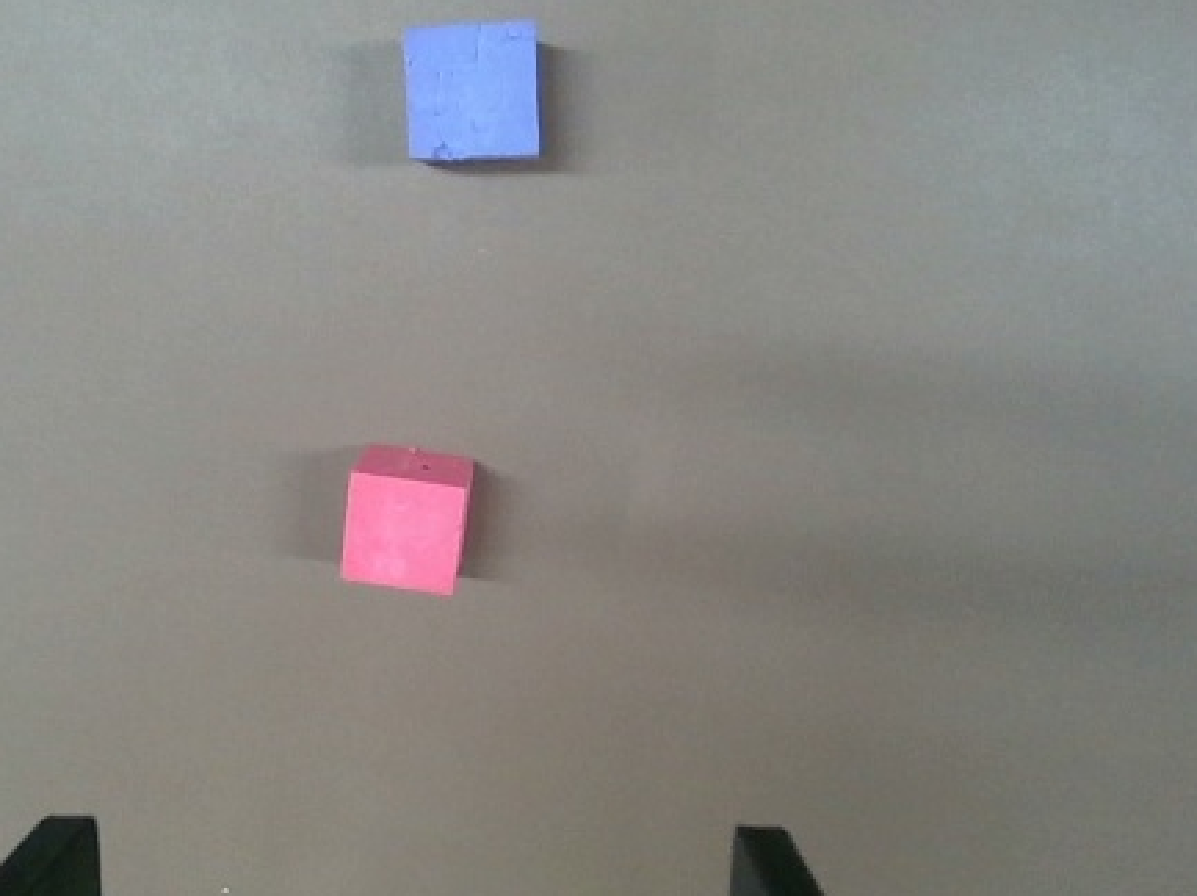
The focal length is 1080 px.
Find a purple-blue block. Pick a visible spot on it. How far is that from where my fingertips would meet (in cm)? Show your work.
Where the fingertips would meet: pixel (416, 887), depth ≈ 16.4 cm
Purple-blue block: pixel (471, 70), depth ≈ 49.3 cm
Forward = object depth - fingertip depth = 49.3 - 16.4 = 32.9 cm
Right of the fingertips ≈ 0.4 cm
Down from the fingertips ≈ -25.2 cm
Straight-line distance = √(forward² + right² + down²) = √(32.9² + 0.4² + (-25.2)²) = 41.4 cm
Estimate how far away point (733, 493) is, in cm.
59.9
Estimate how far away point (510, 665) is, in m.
0.63
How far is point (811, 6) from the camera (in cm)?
53.3
